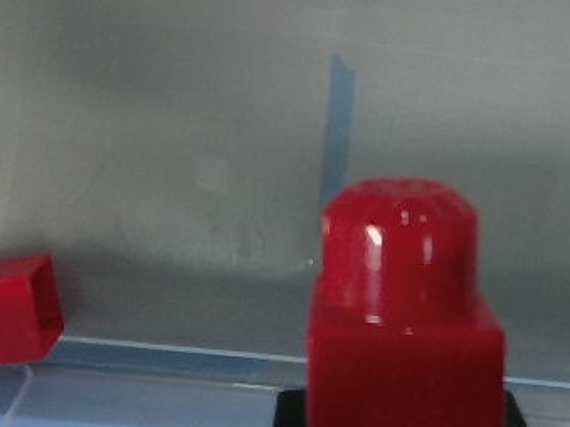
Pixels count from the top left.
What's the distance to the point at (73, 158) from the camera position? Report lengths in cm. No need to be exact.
31 centimeters

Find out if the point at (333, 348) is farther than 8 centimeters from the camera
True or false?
True

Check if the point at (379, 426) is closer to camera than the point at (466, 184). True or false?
True

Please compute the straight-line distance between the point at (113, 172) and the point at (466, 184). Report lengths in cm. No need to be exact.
14 centimeters

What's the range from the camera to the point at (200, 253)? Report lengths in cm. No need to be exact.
32 centimeters

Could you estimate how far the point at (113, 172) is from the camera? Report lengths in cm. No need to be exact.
31 centimeters

